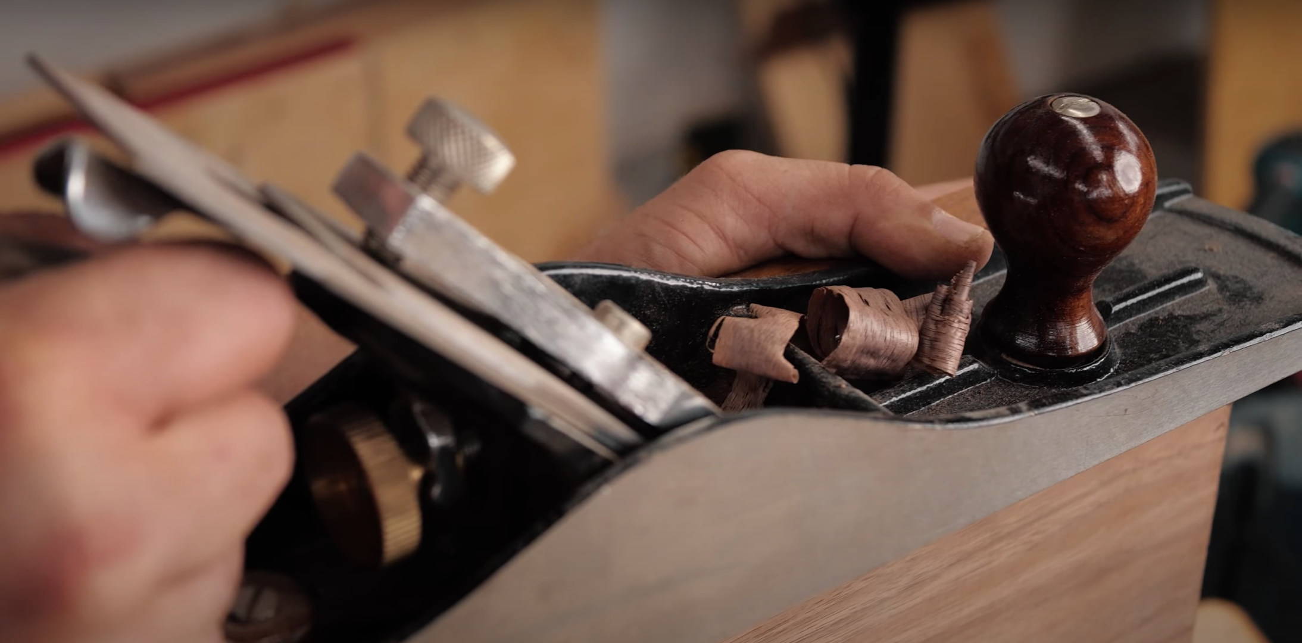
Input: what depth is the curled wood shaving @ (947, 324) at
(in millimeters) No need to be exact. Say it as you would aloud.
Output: three hundred eighty-nine millimetres
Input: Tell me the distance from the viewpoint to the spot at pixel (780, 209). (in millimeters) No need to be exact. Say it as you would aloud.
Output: four hundred forty-nine millimetres
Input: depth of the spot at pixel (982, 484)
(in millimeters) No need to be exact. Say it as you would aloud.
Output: three hundred sixty-six millimetres
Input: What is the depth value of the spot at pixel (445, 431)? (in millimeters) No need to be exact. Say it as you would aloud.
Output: three hundred thirty-six millimetres
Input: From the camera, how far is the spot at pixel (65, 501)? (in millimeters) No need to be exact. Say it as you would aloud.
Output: two hundred seventy-one millimetres
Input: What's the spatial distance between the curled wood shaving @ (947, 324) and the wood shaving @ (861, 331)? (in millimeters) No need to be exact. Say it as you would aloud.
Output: twenty-three millimetres
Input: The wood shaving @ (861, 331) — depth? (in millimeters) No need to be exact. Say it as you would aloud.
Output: three hundred eighty millimetres
